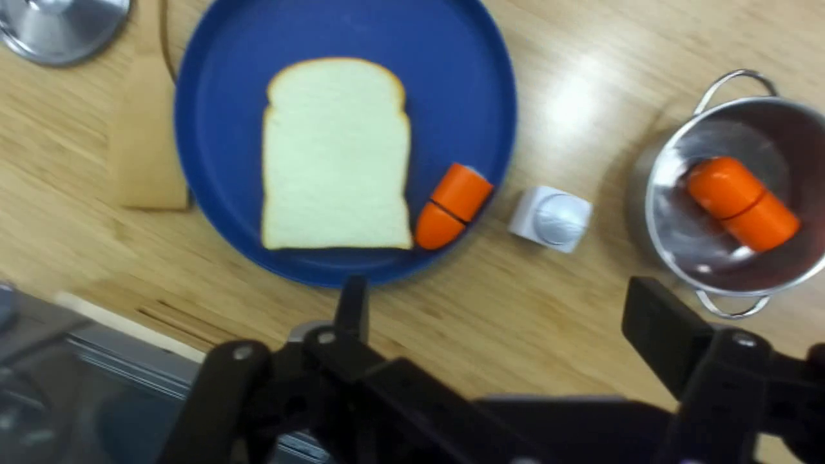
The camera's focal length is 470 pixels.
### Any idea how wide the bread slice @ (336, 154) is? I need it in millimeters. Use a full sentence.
The real width of the bread slice @ (336, 154) is roughly 104 mm.

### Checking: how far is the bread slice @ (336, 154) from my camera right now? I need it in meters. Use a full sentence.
The distance between the lens and the bread slice @ (336, 154) is 0.334 m.

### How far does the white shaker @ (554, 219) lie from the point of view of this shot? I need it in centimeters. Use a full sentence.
The distance between the lens and the white shaker @ (554, 219) is 28.9 cm.

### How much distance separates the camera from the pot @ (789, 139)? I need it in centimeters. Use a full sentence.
Looking through the camera, the pot @ (789, 139) is about 30.6 cm away.

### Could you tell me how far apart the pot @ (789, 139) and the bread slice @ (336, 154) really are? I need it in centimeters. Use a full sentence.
The straight-line distance between the pot @ (789, 139) and the bread slice @ (336, 154) is 29.8 cm.

